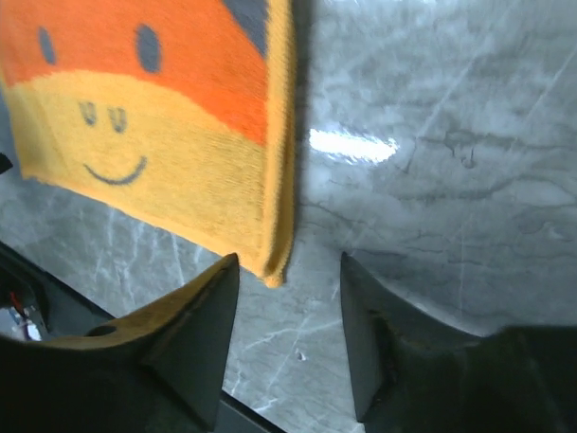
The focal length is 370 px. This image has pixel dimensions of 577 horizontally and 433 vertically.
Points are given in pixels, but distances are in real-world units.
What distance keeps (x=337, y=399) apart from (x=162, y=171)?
153 mm

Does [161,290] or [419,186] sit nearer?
[419,186]

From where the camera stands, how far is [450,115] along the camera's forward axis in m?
0.114

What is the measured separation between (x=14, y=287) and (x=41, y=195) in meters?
0.192

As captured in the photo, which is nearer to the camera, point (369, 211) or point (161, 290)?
point (369, 211)

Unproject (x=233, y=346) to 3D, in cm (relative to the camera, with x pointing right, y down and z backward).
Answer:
(-3.4, 8.2, -23.5)

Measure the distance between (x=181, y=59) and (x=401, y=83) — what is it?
97 mm

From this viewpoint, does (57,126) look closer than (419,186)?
No

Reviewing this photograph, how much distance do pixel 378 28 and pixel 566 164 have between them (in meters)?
0.069

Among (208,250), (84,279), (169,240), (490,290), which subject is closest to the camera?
(490,290)

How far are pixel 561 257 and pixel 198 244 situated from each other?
0.173 meters

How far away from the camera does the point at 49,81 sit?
0.236 meters

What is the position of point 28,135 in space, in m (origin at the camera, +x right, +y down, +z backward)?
(-0.194, -0.060, -0.283)

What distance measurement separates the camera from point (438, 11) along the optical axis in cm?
10.6

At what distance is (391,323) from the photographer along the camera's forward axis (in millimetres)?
79

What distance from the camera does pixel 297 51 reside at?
137 mm

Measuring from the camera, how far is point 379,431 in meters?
0.076

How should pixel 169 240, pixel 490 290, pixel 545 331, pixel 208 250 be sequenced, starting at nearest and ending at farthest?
pixel 545 331 → pixel 490 290 → pixel 208 250 → pixel 169 240

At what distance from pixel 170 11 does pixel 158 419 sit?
153 millimetres

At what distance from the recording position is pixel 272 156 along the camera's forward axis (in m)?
0.153

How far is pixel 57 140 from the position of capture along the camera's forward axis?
0.852 feet

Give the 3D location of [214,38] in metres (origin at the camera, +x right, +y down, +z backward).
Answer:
(-0.030, -0.071, -0.150)

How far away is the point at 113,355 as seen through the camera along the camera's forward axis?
0.053 meters
